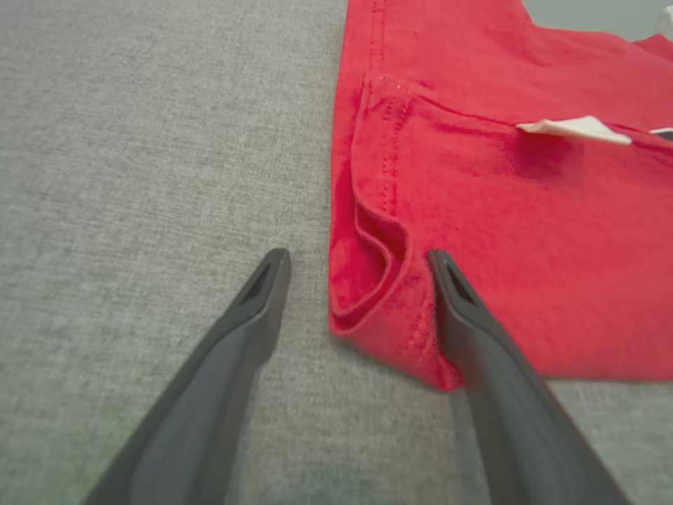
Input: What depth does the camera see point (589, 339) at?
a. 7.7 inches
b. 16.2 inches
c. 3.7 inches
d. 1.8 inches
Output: c
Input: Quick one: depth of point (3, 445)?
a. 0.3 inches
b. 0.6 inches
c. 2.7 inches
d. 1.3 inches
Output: c
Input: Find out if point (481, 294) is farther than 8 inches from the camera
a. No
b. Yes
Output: a
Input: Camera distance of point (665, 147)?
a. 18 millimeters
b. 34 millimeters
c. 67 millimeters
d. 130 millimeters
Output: d
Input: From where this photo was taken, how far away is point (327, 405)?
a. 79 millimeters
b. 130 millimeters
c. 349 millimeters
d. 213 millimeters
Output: a
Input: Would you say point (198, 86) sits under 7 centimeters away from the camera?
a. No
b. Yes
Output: a
